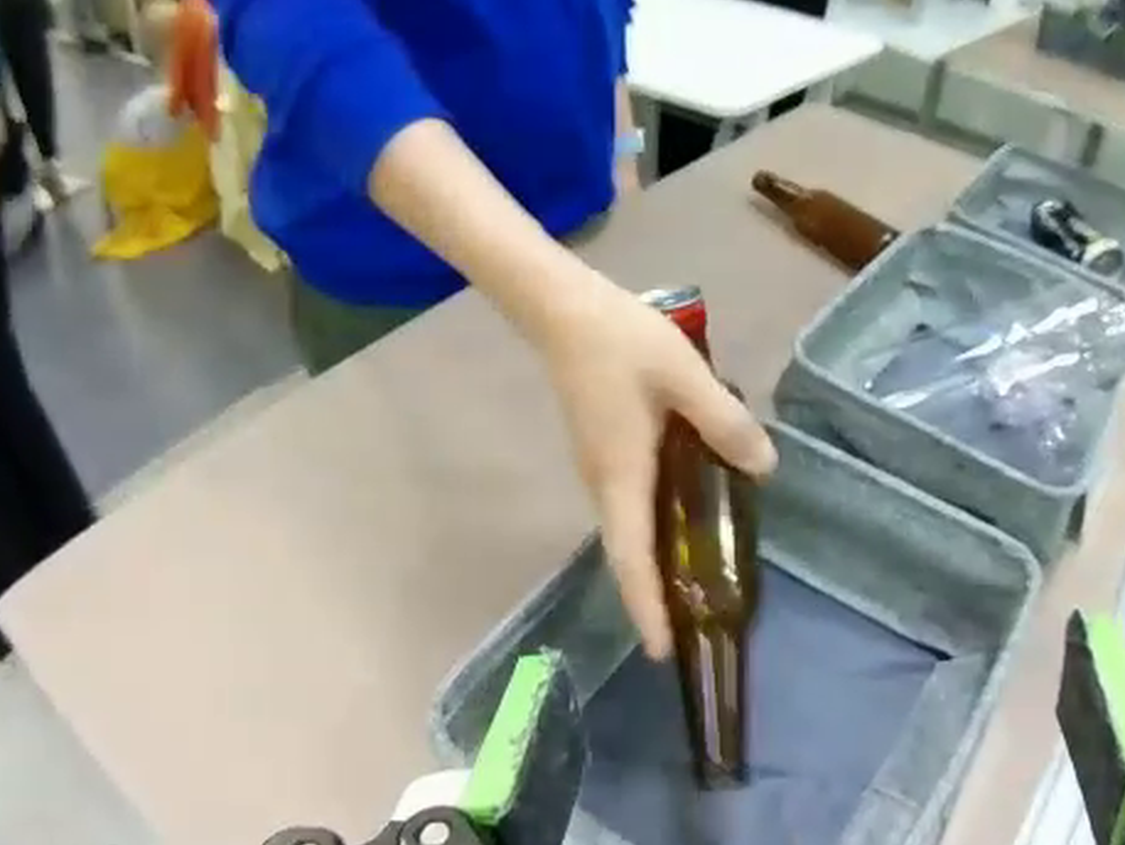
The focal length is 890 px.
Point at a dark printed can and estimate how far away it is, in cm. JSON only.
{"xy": [1086, 237], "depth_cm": 90.8}
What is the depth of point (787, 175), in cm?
102.4
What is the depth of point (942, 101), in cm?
311.0
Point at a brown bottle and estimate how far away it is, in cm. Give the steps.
Location: (713, 578)
Edges: (700, 444), (719, 785)
Size in the image = √((719 − 700)² + (785 − 444)²) = 342 px
Actual size ≈ 15.3 cm
Distance from the camera = focal length × actual size ÷ size in the image = 890 × 15.3 ÷ 342 = 39.8 cm
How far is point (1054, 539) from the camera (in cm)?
55.0
